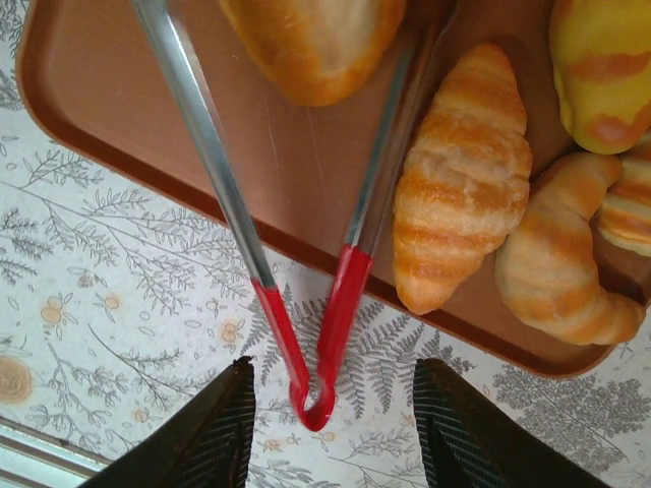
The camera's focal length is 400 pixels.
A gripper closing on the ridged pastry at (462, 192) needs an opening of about 6.2 cm.
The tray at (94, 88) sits 21.2 cm from the camera.
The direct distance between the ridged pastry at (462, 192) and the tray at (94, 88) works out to 20.0 cm.
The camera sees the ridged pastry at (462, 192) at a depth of 18.3 cm.
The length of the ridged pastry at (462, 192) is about 13.5 cm.
